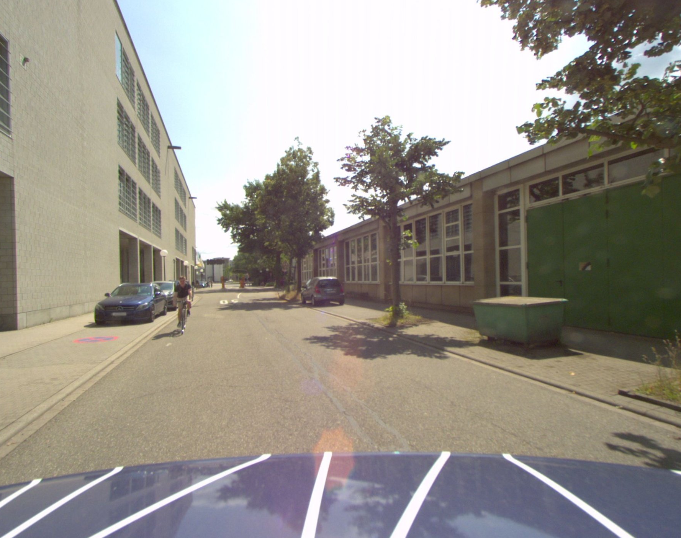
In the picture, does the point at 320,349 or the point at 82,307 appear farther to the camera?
the point at 82,307

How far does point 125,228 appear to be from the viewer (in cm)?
2265

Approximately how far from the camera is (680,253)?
726 cm

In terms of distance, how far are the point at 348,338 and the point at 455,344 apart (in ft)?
9.02

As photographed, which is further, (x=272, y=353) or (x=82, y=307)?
(x=82, y=307)

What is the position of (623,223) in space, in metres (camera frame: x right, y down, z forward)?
(6.44, -1.03, 8.26)

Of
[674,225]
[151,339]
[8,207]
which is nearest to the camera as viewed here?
[674,225]

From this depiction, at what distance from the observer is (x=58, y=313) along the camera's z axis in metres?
13.1

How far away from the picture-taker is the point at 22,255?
427 inches

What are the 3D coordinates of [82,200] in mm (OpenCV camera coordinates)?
(-11947, -3124, 15733)

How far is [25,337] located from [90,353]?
158 inches

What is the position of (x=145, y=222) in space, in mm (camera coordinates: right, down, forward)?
(-16682, -3911, 29212)

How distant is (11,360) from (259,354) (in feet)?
17.0

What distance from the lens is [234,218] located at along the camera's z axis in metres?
51.3

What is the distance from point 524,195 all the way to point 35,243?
635 inches

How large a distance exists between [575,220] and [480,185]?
333cm

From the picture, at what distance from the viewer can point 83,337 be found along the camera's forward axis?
9.90 metres

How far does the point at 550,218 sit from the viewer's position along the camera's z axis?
10000 millimetres

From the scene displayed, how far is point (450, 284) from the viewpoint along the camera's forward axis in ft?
47.2

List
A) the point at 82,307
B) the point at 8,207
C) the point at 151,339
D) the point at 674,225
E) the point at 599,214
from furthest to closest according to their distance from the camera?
the point at 82,307 → the point at 8,207 → the point at 151,339 → the point at 599,214 → the point at 674,225

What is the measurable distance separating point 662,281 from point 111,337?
1363cm

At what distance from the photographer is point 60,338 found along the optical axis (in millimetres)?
9708
